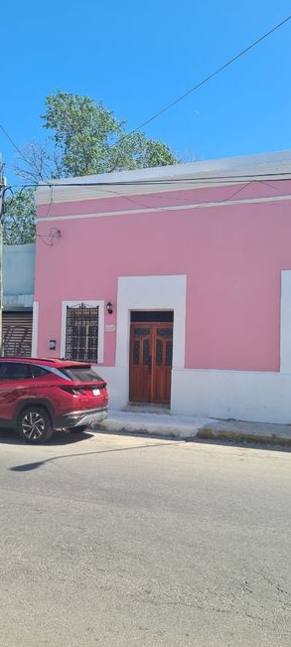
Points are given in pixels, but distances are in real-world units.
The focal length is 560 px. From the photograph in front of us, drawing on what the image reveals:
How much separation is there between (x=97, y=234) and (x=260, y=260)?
4441 mm

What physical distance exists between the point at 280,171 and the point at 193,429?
6229 mm

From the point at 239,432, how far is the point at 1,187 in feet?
27.6

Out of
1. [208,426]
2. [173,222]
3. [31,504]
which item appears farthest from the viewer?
[173,222]

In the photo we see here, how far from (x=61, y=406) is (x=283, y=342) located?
5576 millimetres

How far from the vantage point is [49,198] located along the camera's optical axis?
50.7 ft

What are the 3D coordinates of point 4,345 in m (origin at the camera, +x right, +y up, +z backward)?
(-4.17, -0.65, -16.47)

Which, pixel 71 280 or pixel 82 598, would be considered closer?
pixel 82 598

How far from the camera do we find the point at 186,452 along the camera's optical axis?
31.6ft

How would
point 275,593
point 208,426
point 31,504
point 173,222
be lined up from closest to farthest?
point 275,593 → point 31,504 → point 208,426 → point 173,222

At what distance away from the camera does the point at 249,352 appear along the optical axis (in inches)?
514

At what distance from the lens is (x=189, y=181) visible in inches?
541

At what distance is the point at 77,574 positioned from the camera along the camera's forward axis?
4.08 meters

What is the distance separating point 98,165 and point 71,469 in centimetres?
2035

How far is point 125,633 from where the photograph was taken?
10.8 feet

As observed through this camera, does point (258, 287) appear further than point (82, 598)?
Yes

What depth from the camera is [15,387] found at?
10063mm

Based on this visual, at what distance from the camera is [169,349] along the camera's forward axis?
14346mm

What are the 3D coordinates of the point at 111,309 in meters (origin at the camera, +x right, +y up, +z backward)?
(-0.88, 0.36, -14.55)

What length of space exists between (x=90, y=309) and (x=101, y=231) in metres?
2.10

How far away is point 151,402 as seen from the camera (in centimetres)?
1439

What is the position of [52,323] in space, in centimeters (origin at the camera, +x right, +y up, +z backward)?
(-254, 0, -1517)
